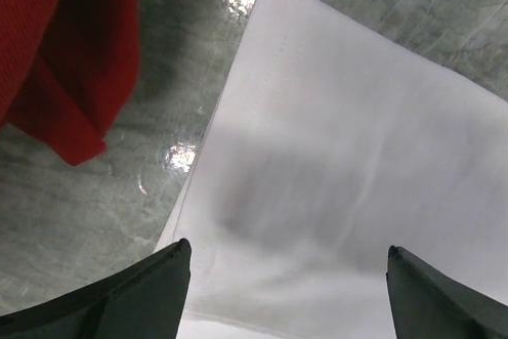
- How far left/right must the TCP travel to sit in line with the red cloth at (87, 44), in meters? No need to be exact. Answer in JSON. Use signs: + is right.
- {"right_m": -0.06}
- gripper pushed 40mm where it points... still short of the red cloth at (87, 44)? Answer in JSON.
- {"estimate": false}
